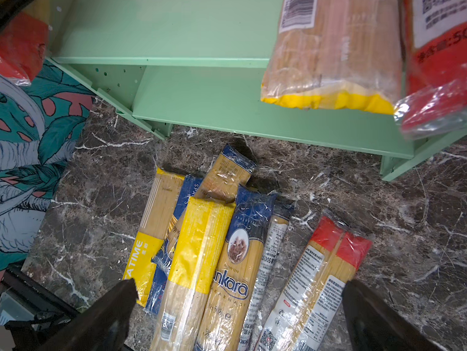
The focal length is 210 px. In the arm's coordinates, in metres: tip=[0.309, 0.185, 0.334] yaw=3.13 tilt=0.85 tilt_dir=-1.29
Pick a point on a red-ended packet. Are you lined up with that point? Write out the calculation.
Red-ended packet: pixel (14, 53)
Where the gripper would land, going straight down: (289, 260)
Offset right in the picture ≈ -0.261 m
Offset up in the picture ≈ 0.216 m
Picture right, in the arm's axes = (cos(yaw), sin(yaw)) = (cos(3.13), sin(3.13)) = (-1.000, 0.012)
Picture up, in the arm's axes = (-sin(yaw), cos(yaw)) = (-0.012, -1.000)
Move = offset right × picture right + offset up × picture up = -0.261 × (-1.000, 0.012) + 0.216 × (-0.012, -1.000) = (0.258, -0.219) m
Target = tip + move = (0.309, 0.185) + (0.258, -0.219) = (0.567, -0.034) m
Length of the move = √(0.258² + (-0.219)²) = 0.338 m
Lined up (within 0.02 m)? 0.338 ≥ 0.02, so no
